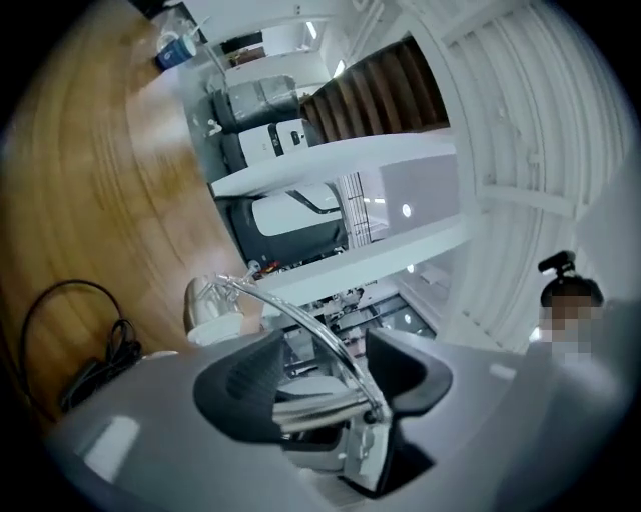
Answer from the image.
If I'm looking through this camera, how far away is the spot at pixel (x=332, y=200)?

Around 1.29 m.

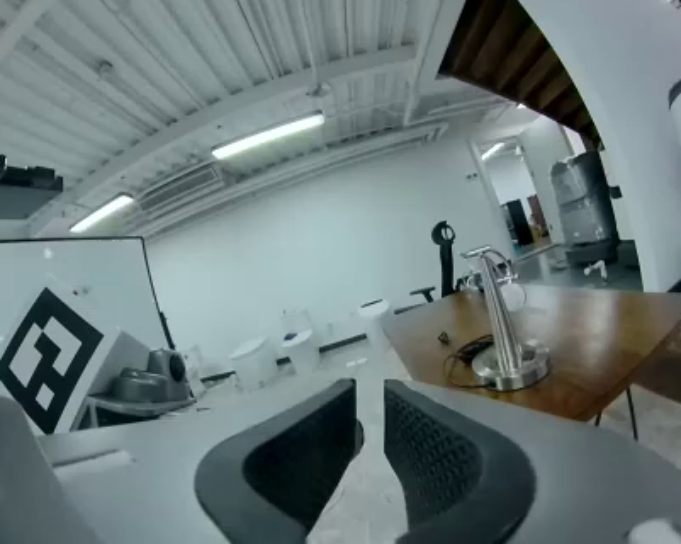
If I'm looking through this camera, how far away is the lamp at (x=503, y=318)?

Around 0.41 m.

